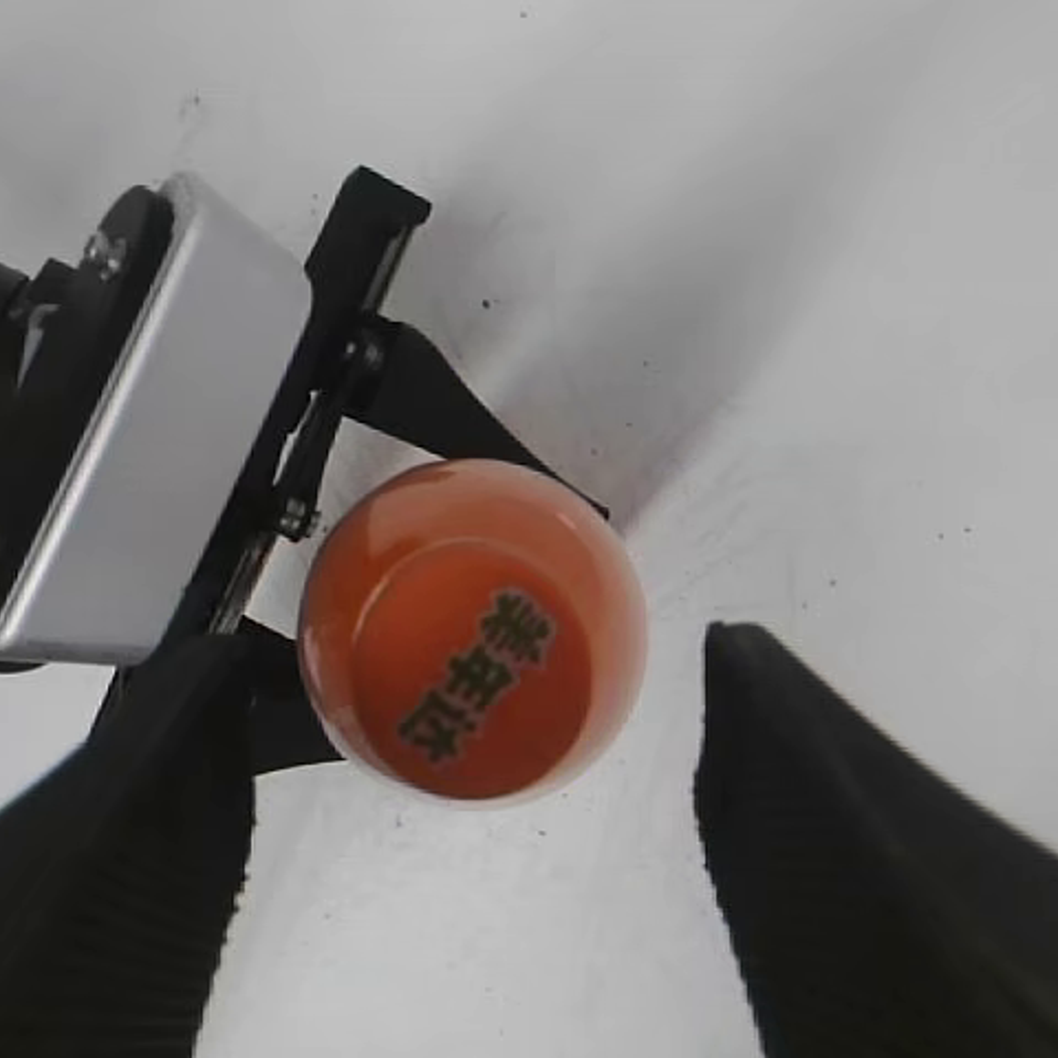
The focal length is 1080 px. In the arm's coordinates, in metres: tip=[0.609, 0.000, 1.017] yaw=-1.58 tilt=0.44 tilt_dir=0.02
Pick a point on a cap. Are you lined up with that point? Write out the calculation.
Cap: at (474, 662)
Going straight down, the gripper lands at: (478, 685)
Error right in the picture: about -0.001 m
Error up in the picture: about 0.003 m
Picture right, in the arm's axes = (cos(yaw), sin(yaw)) = (cos(-1.58), sin(-1.58)) = (-0.009, -1.000)
Picture up, in the arm's axes = (-sin(yaw), cos(yaw)) = (1.000, -0.009)
Move = error right * picture right + error up * picture up = -0.001 * (-0.009, -1.000) + 0.003 * (1.000, -0.009) = (0.003, 0.001) m
Goal = tip + move = (0.609, 0.000) + (0.003, 0.001) = (0.612, 0.001) m
Distance to move = sqrt(0.003^2 + 0.001^2) = 0.003 m
Lined up (within 0.02 m)? 0.003 < 0.02, so yes
